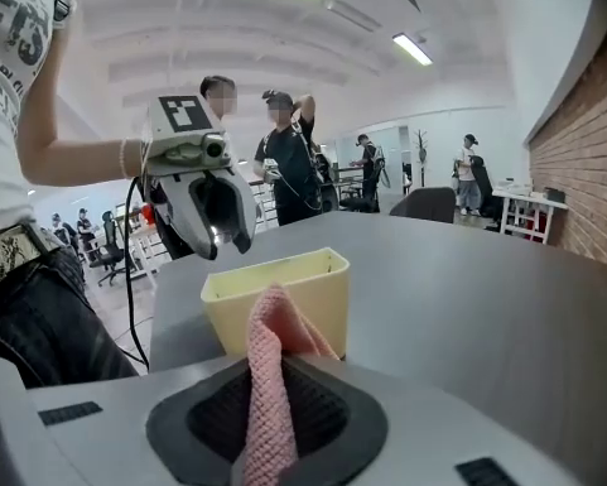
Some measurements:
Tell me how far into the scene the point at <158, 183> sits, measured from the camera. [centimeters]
Close to 15.5 centimeters.

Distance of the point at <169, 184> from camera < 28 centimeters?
Yes.

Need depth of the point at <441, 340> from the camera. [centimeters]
Roughly 18.3 centimeters from the viewpoint.

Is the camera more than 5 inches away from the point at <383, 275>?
Yes.

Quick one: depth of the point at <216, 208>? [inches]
Depth: 8.6 inches.

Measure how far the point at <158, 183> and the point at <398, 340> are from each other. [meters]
The distance is about 0.311 meters.

